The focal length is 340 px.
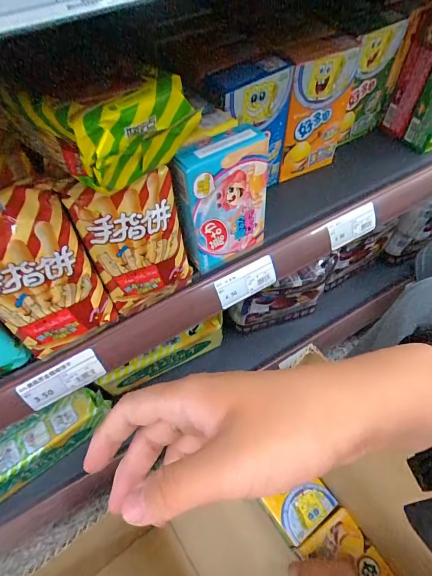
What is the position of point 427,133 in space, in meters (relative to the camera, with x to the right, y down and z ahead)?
(0.297, -0.218, 0.475)

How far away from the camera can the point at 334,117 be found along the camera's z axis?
1.415ft

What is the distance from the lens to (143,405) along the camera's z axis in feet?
0.56

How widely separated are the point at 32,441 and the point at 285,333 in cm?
45.8

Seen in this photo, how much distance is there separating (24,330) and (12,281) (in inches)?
2.16

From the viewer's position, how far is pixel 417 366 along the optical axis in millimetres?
149

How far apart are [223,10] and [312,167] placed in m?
0.24

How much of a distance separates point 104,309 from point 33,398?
116 mm

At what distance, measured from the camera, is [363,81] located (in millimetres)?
437

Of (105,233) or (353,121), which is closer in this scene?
(105,233)

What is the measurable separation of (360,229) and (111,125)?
362 millimetres

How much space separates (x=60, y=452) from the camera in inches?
20.59

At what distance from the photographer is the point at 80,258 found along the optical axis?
0.921 ft

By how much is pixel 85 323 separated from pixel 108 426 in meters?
0.16

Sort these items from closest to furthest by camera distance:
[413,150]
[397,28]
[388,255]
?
[397,28]
[413,150]
[388,255]

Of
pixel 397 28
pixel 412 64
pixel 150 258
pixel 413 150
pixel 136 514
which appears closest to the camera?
pixel 136 514

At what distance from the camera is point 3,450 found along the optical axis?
1.587ft

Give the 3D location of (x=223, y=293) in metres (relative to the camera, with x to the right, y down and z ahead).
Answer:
(0.009, 0.006, 0.393)

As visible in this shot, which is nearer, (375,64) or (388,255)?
(375,64)

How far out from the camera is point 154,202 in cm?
27.6

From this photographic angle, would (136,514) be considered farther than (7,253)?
No

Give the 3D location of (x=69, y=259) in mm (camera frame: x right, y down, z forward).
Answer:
(-117, -23, 270)

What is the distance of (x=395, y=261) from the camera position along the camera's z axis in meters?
0.73
